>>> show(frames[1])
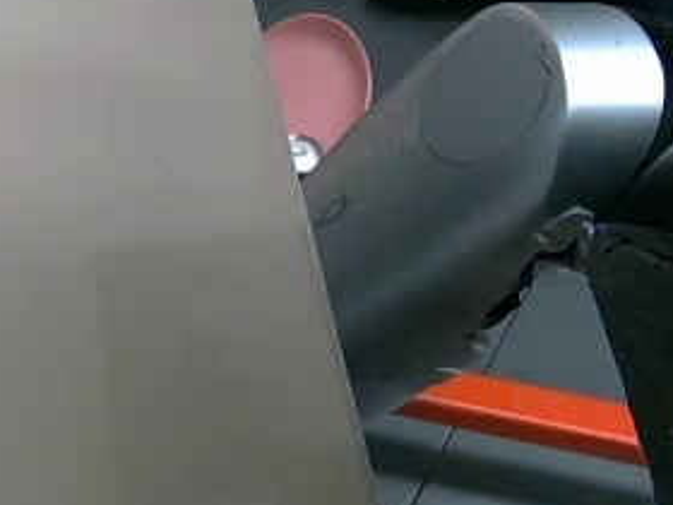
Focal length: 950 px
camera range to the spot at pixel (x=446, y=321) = 0.370 m.
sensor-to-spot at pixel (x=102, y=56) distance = 0.161 m.
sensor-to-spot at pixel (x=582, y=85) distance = 0.310 m.
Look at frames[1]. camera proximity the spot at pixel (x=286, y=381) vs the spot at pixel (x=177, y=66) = The spot at pixel (x=286, y=381).
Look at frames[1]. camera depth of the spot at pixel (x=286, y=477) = 0.120 m.
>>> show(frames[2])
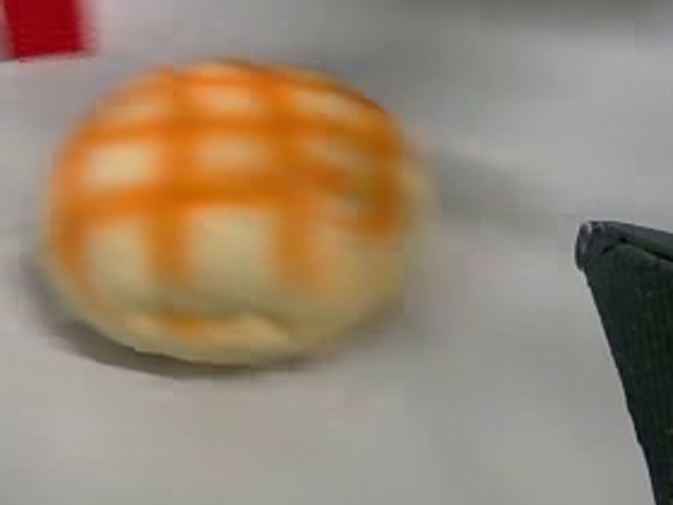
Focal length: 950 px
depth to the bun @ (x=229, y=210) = 0.197 m.
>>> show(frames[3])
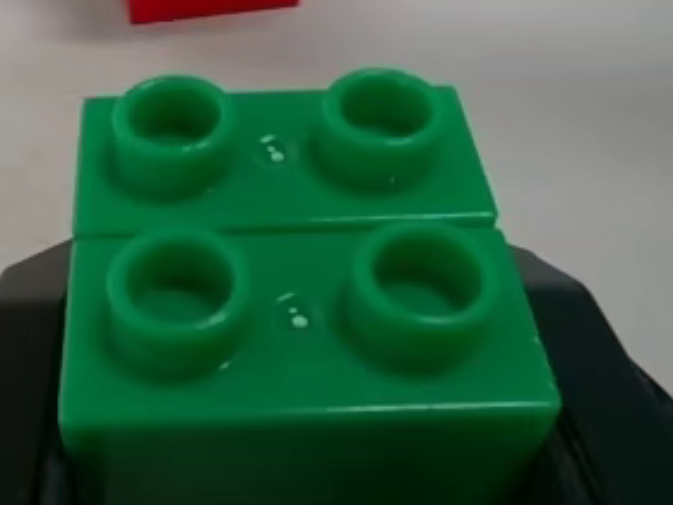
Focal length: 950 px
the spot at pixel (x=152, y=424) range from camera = 0.062 m.
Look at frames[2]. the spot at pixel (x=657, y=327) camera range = 0.093 m.
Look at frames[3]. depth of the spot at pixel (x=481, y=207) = 0.078 m.
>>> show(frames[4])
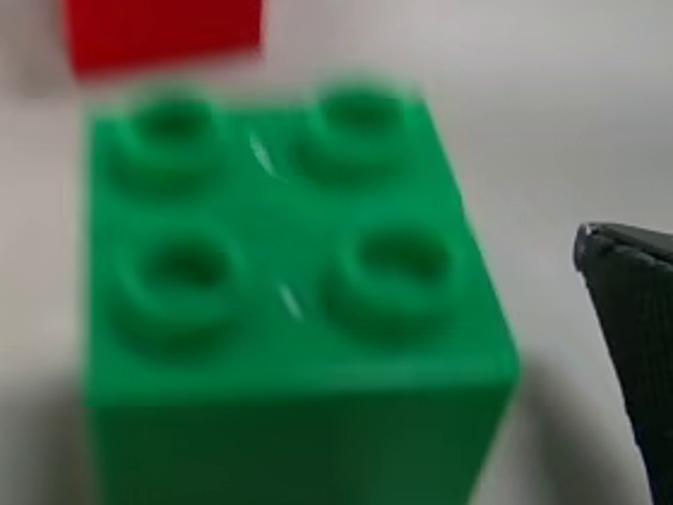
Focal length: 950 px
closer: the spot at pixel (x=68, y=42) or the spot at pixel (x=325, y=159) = The spot at pixel (x=325, y=159).
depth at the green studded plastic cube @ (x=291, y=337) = 0.072 m.
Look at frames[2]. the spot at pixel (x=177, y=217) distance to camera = 0.196 m.
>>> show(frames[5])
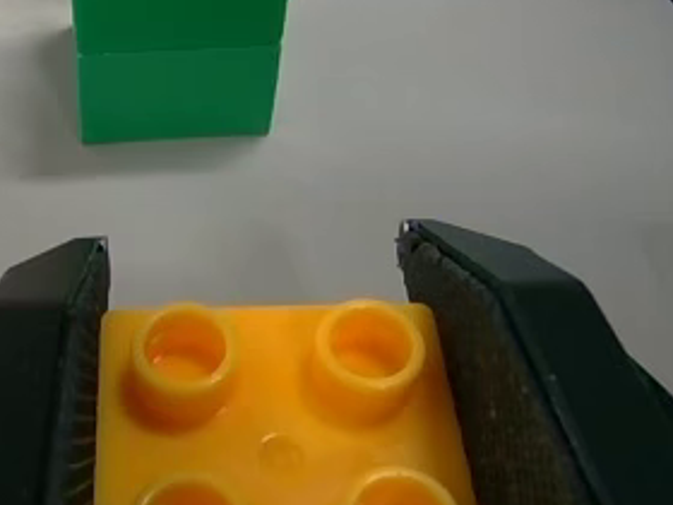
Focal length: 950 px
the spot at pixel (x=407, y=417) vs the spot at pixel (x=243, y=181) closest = The spot at pixel (x=407, y=417).
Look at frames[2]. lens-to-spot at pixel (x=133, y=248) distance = 0.195 m.
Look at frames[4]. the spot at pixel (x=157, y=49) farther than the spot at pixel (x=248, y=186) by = 0.061 m.
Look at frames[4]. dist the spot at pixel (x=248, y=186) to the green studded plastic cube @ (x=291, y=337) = 0.017 m.
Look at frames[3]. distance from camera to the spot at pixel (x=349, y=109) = 0.081 m.
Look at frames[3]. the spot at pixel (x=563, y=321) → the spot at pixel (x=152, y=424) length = 0.035 m.
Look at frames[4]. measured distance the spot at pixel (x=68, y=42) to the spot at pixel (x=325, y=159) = 0.074 m.
